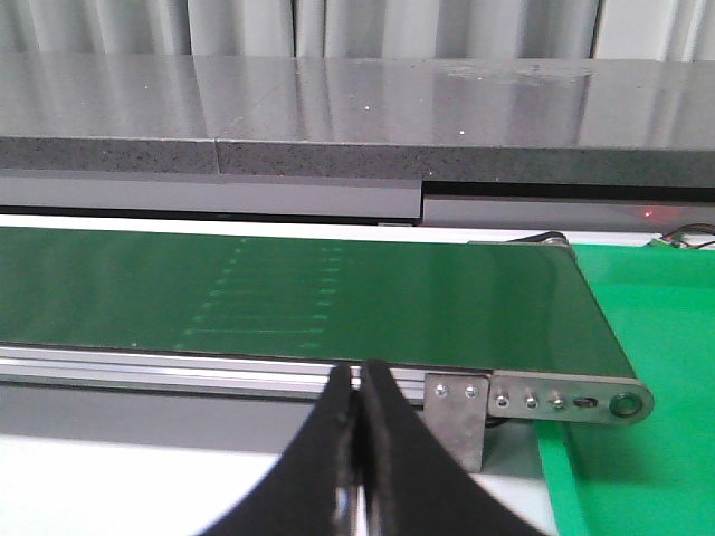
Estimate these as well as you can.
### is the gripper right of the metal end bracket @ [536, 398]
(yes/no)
no

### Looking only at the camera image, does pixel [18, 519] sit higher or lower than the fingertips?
lower

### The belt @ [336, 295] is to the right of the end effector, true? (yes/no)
no

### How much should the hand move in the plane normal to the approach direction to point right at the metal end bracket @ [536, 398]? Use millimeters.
right by 91 mm; down by 96 mm

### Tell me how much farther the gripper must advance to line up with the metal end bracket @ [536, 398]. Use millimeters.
~139 mm

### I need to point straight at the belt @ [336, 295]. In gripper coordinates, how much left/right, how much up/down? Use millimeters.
left by 14 mm; down by 78 mm

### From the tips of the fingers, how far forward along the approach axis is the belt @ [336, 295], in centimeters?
~22.6 cm

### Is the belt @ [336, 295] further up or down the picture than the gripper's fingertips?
up

